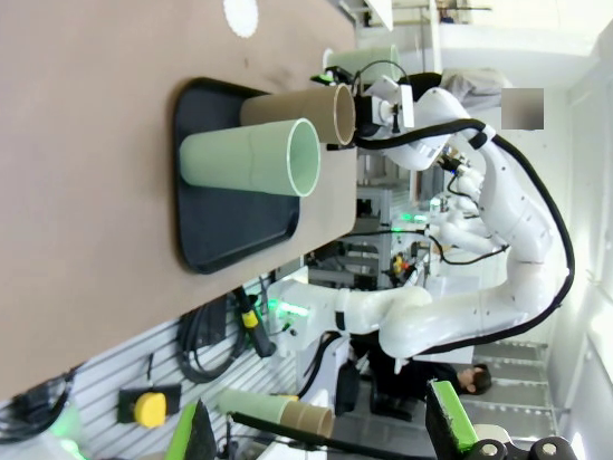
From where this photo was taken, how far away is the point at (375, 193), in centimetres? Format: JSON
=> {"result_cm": 253}
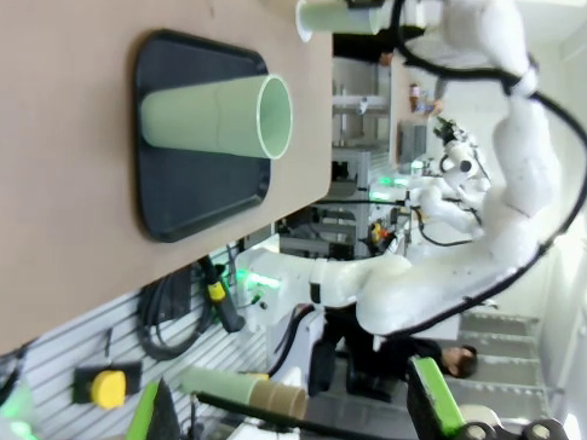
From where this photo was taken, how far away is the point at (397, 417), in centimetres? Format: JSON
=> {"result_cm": 364}
